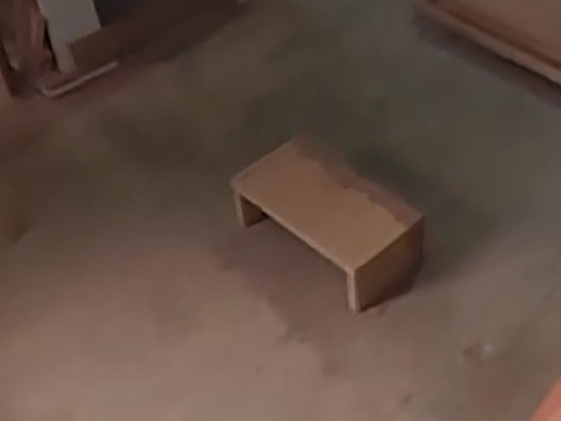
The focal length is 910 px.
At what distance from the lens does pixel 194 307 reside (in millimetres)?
1827

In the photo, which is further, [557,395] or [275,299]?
[275,299]

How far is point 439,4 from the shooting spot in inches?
96.28

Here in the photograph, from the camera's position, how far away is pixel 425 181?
1.881 m

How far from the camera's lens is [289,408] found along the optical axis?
1644 millimetres

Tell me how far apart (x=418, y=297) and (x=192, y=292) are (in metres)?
0.451

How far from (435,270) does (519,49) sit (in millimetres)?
734

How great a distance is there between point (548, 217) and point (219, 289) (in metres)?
0.683

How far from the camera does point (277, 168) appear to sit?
184.3cm

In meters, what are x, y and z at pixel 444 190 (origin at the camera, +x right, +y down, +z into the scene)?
(0.340, -0.042, 1.867)

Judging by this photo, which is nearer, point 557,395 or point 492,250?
point 557,395

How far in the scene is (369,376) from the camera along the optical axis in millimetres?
1655

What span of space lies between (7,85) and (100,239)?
0.667 meters

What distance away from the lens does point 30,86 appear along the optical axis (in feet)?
8.094

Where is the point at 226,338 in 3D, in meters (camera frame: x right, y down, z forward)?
(-0.100, 0.245, 1.773)

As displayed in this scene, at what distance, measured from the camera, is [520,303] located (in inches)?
68.02

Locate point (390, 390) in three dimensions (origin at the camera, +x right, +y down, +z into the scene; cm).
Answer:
(19.7, 32.0, 162.2)

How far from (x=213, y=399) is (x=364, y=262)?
0.374 meters

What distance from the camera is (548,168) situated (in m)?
1.903

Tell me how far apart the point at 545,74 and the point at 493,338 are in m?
0.780
